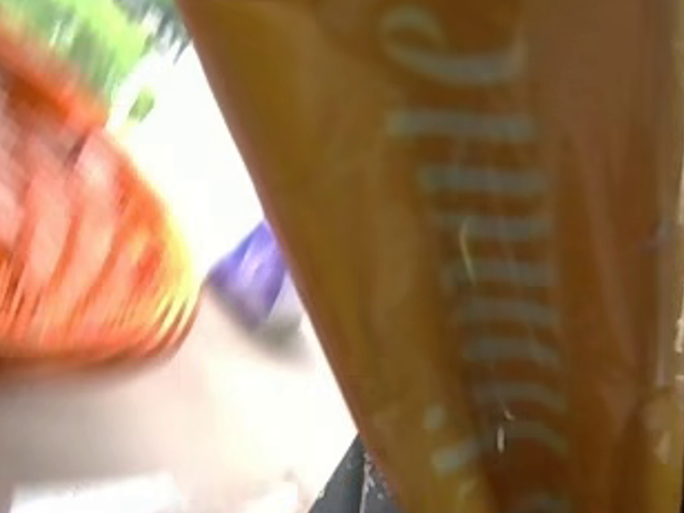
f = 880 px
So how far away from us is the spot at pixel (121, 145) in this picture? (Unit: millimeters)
415 millimeters

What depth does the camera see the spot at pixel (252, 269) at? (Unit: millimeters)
513 millimeters

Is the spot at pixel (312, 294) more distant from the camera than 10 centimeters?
Nope

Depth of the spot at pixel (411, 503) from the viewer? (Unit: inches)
2.3 inches

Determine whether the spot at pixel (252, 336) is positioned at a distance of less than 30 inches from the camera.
Yep

